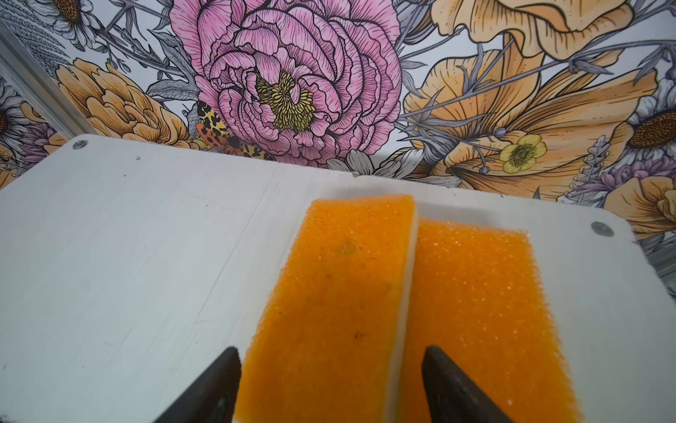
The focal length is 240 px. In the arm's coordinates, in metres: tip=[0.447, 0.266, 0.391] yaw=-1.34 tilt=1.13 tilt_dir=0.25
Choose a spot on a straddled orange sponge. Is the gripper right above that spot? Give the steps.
Straddled orange sponge: pixel (329, 293)
Spot straight below the gripper: (330, 365)
Gap right in the picture ≈ 0.000 m
Gap up in the picture ≈ 0.031 m
Picture right, in the arm's axes = (cos(yaw), sin(yaw)) = (cos(-1.34), sin(-1.34)) = (0.229, -0.973)
Picture up, in the arm's axes = (-sin(yaw), cos(yaw)) = (0.973, 0.229)
Move = gap right × picture right + gap up × picture up = 0.000 × (0.229, -0.973) + 0.031 × (0.973, 0.229) = (0.030, 0.007) m
New position = tip + move = (0.447, 0.266) + (0.030, 0.007) = (0.477, 0.273) m
Length of the move = √(0.030² + 0.007²) = 0.031 m
Lined up (within 0.02 m)? 0.031 ≥ 0.02, so no
